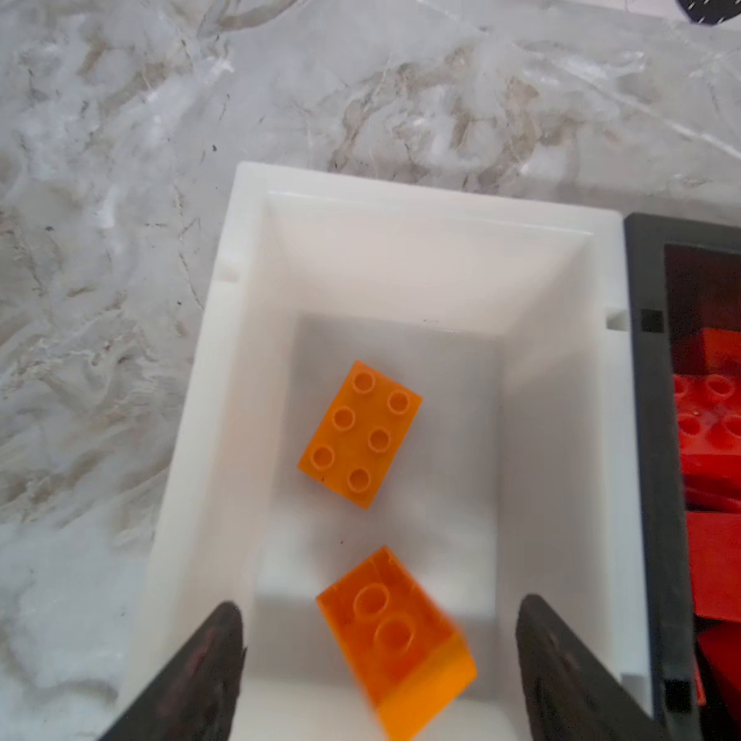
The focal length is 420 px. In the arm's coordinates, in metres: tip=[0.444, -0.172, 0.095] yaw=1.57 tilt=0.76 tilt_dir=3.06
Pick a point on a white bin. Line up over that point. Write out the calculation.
White bin: at (470, 291)
Going straight down, the gripper lands at: (365, 600)
Gap right in the image ≈ 0.041 m
Gap up in the image ≈ 0.103 m
Image right, in the arm's axes = (cos(yaw), sin(yaw)) = (cos(1.57), sin(1.57)) = (0.001, 1.000)
Image up, in the arm's axes = (-sin(yaw), cos(yaw)) = (-1.000, 0.001)
Move = gap right × image right + gap up × image up = 0.041 × (0.001, 1.000) + 0.103 × (-1.000, 0.001) = (-0.103, 0.041) m
Goal = tip + move = (0.444, -0.172) + (-0.103, 0.041) = (0.341, -0.131) m
Distance to move = √((-0.103)² + 0.041²) = 0.111 m
Already lined up (within 0.02 m)? 0.111 ≥ 0.02, so no
